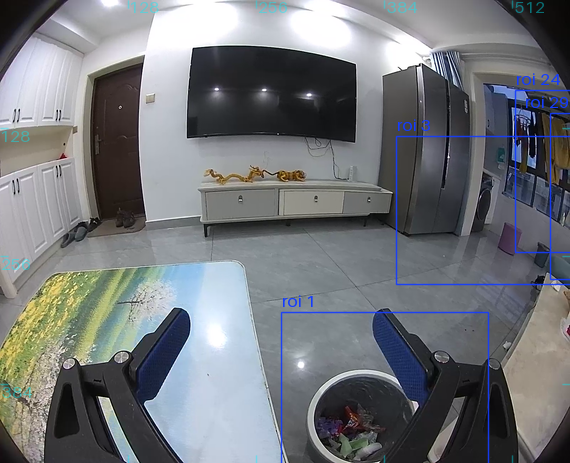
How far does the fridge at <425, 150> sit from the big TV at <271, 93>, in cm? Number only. 147
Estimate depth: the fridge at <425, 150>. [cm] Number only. 154
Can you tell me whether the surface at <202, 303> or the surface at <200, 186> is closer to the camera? surface at <202, 303>
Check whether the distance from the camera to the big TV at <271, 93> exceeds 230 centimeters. No.
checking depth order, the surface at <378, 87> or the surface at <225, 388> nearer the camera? surface at <225, 388>
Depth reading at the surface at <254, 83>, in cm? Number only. 148
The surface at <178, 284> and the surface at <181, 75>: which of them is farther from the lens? surface at <181, 75>
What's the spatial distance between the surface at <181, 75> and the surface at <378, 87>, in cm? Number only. 200
